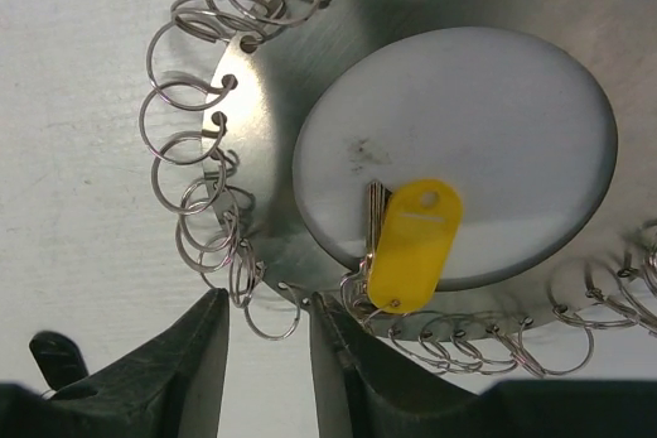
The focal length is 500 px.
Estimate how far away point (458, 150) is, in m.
0.14
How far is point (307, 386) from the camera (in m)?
0.22
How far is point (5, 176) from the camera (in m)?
0.17
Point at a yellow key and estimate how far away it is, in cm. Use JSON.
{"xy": [415, 244], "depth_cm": 15.5}
